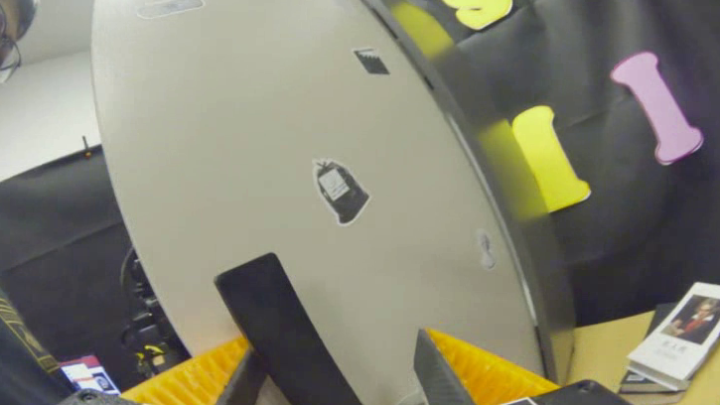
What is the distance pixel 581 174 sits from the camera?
29.44 inches

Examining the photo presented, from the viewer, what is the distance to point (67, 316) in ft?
2.92

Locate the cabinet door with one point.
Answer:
(287,174)

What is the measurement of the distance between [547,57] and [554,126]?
228 mm

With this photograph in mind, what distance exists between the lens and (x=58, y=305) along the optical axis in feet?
2.93

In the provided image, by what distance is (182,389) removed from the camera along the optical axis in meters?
0.08

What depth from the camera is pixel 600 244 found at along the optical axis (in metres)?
0.74

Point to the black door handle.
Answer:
(298,369)

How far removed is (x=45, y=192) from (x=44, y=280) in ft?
1.64

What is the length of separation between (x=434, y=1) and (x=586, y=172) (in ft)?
2.43

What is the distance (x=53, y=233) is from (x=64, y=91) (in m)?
1.41

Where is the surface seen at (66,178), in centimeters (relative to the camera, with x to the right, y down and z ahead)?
(-141.8, -19.1, 111.7)

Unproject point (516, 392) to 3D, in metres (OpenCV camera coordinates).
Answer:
(0.056, 0.070, 0.084)

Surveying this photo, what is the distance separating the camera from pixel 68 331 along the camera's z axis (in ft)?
2.83

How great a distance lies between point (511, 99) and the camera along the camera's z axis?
2.692ft

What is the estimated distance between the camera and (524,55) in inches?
29.96
